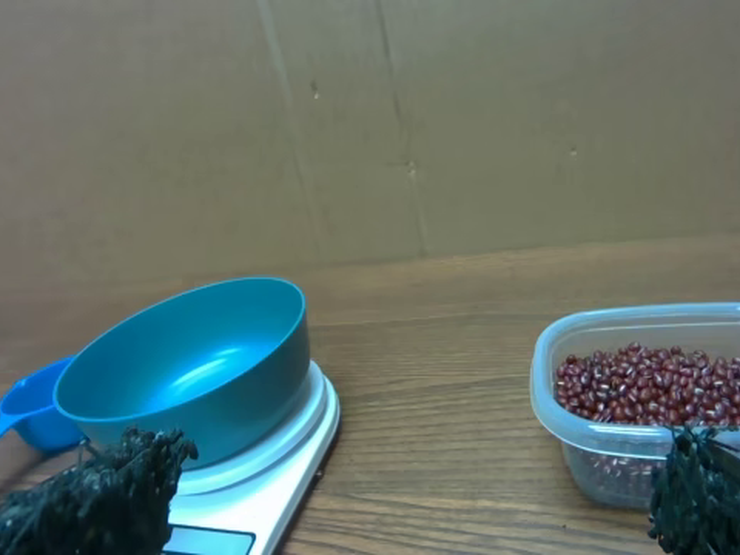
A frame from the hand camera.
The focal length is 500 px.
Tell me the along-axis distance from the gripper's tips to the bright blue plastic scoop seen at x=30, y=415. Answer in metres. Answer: 0.236
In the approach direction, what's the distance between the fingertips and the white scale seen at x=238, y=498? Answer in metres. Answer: 0.150
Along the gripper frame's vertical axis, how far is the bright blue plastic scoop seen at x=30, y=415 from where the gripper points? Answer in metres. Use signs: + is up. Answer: -0.192
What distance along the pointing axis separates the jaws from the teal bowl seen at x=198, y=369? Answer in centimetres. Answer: 26.8
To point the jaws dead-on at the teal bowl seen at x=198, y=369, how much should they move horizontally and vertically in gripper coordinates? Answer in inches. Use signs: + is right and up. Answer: [-7.4, -6.7]
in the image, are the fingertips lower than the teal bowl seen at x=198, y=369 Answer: yes
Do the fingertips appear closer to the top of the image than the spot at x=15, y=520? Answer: yes
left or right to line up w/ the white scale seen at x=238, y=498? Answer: left
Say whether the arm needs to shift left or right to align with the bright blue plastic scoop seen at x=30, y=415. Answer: left
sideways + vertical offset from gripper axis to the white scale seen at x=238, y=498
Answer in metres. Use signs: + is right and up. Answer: [-0.117, -0.183]
